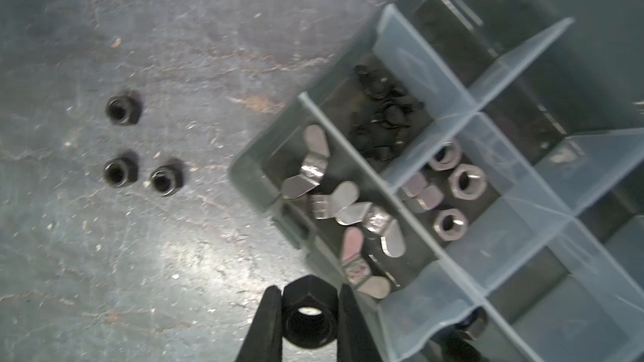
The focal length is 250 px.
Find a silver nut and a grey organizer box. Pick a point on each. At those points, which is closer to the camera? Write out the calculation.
Silver nut: at (467, 178), depth ~ 18.9 cm
Grey organizer box: at (605, 317), depth ~ 15.3 cm
Comparison: 15.3 < 18.9
Closer: grey organizer box
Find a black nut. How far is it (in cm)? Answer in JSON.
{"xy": [310, 299], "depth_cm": 8.7}
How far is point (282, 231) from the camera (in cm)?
15.5
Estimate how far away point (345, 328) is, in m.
0.073
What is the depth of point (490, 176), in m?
0.182
